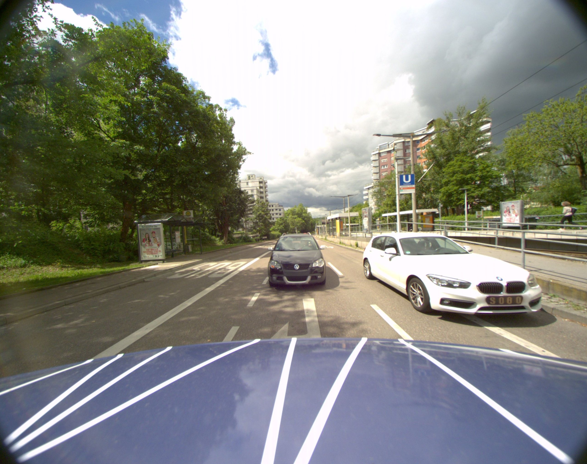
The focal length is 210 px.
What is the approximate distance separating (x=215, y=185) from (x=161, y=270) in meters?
9.56

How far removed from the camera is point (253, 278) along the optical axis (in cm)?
778

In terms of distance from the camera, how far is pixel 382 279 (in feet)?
17.3

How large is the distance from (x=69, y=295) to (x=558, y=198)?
49.4 m

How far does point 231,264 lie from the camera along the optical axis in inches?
454

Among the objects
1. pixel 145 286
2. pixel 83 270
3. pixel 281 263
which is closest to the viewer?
pixel 281 263

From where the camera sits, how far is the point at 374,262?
225 inches

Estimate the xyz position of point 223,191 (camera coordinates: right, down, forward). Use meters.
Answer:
(-9.79, -5.67, 29.35)

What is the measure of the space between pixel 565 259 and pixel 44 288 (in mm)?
19863

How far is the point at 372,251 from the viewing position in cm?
640

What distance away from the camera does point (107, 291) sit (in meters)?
6.31

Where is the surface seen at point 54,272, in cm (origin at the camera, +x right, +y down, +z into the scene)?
(-1152, 197, 1008)

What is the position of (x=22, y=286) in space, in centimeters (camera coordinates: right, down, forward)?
(-938, 190, 724)

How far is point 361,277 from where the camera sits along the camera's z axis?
285 inches

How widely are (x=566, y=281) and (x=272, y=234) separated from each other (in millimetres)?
50658

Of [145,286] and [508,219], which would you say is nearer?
[145,286]

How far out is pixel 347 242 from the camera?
21051 mm

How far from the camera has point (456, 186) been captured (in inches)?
1551

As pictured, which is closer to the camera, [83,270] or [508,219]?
[83,270]

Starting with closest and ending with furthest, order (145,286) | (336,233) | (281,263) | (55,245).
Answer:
1. (281,263)
2. (145,286)
3. (55,245)
4. (336,233)

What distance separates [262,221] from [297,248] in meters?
45.0

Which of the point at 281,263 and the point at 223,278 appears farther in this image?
the point at 223,278

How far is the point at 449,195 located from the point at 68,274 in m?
56.8
